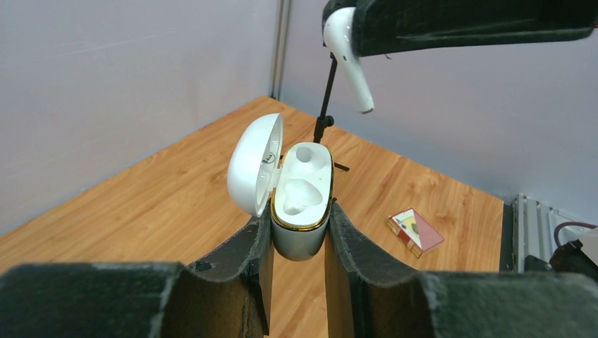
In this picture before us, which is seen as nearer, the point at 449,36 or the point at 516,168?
the point at 449,36

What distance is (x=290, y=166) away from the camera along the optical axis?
12.8 cm

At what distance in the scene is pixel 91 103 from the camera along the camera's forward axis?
19.34 inches

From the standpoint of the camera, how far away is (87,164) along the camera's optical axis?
53.3cm

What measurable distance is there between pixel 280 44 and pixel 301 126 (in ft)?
0.817

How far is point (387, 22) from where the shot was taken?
3.27 inches

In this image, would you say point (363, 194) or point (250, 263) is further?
point (363, 194)

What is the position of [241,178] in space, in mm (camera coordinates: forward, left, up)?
(105, 22, -2)

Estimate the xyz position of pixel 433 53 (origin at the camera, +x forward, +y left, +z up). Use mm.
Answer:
(687, -292, 268)

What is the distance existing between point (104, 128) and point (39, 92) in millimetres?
115

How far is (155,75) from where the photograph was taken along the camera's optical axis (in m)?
0.574

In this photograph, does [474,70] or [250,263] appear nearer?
[250,263]

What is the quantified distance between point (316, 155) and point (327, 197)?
2.4 cm

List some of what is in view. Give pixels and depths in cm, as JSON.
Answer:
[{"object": "white earbud", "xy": [349, 60], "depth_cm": 8.9}, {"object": "white charging case", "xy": [302, 225], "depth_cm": 10.8}]

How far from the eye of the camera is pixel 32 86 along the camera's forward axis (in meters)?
0.413

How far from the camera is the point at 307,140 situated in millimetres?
784

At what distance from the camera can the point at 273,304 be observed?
446mm

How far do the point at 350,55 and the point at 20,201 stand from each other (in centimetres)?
59.2
